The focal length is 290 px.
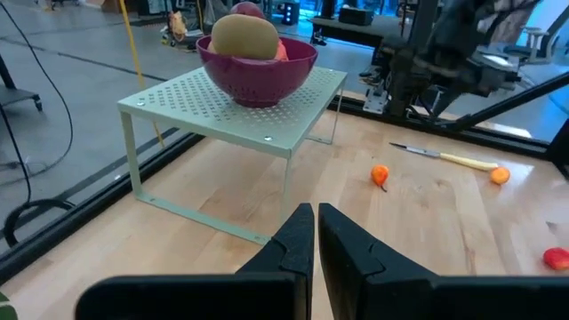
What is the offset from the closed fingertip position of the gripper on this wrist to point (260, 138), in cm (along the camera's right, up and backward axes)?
(-3.9, 4.5, -19.9)

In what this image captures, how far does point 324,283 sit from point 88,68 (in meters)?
3.734

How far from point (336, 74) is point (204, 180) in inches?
12.11

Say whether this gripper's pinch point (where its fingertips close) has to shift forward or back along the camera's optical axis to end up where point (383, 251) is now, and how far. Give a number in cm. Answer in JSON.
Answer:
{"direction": "back", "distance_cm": 4.1}

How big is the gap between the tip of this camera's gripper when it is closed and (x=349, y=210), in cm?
36.2

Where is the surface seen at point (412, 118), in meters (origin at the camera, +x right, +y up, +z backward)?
(0.319, 0.113, -0.730)

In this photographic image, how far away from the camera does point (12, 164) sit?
1.706 m

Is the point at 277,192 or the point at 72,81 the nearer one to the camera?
the point at 277,192

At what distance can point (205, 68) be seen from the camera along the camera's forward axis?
0.329 m

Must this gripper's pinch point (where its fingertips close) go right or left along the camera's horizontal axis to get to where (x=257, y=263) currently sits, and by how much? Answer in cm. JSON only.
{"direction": "left", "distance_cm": 1.7}

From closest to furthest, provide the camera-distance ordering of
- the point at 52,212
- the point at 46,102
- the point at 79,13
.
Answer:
1. the point at 52,212
2. the point at 46,102
3. the point at 79,13

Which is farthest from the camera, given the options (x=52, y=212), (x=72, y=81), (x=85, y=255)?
(x=72, y=81)

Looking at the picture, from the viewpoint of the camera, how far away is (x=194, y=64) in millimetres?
3532

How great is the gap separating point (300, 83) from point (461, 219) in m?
0.344

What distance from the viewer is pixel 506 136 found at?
70.2cm

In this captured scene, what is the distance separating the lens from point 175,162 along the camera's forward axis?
20.25 inches

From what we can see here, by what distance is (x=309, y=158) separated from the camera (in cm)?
56.9

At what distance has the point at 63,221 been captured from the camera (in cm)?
36.0

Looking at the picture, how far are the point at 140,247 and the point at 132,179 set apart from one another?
10.5cm

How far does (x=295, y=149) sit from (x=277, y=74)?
0.280 feet

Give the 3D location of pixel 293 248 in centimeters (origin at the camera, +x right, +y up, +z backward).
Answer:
(0.2, -2.1, -7.0)

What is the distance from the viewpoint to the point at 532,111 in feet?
9.746

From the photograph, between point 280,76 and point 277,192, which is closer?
point 280,76

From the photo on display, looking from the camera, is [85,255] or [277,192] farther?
[277,192]

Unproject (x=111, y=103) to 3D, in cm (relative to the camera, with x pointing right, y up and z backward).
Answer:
(-152.2, 51.6, -247.9)

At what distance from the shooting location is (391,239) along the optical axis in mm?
411

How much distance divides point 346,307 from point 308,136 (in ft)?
1.887
